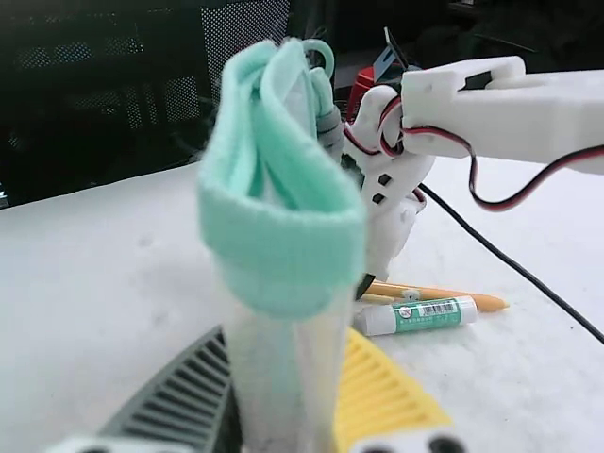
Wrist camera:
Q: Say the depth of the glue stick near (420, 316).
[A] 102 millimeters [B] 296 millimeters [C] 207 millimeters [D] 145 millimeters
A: B
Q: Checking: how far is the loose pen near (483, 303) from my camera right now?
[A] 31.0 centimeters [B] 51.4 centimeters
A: A
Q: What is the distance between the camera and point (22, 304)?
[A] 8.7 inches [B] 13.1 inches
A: B
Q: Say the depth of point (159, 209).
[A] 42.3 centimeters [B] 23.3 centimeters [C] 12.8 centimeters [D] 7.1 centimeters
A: A
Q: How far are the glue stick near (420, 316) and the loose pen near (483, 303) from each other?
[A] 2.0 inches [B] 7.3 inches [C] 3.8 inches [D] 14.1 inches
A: A
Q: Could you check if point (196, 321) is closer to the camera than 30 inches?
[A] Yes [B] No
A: A
